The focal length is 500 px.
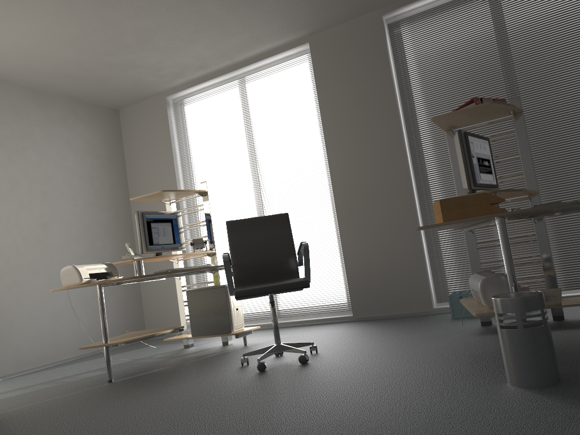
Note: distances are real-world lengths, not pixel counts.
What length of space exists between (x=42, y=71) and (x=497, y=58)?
445cm

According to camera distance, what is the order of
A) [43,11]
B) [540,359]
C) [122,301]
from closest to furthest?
[540,359]
[43,11]
[122,301]

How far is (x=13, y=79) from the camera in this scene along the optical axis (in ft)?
17.2

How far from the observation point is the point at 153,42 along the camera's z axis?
4918mm

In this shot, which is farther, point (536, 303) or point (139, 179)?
point (139, 179)

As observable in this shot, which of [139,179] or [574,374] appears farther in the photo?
[139,179]

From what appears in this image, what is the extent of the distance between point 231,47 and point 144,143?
6.11 feet

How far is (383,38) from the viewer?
193 inches

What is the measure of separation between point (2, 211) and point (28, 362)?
1.51 metres

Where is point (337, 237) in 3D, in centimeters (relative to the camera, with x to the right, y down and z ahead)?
(50, 21, 528)

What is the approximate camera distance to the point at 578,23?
4.19m

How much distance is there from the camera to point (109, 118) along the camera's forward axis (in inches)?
252

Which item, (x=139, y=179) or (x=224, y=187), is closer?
(x=224, y=187)

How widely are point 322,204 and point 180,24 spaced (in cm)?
226

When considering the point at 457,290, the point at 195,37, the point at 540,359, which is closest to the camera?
the point at 540,359

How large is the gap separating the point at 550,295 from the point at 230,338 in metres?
2.94

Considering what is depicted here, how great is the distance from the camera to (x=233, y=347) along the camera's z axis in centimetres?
448

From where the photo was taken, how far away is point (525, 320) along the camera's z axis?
7.35 feet

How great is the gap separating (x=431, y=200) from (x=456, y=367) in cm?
243

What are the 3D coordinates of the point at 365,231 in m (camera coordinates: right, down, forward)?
(0.75, 0.14, 4.96)

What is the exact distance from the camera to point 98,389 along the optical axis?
3428 millimetres

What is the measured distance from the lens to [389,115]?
4867mm

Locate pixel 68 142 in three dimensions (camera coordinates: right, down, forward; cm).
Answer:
(-256, -87, 580)
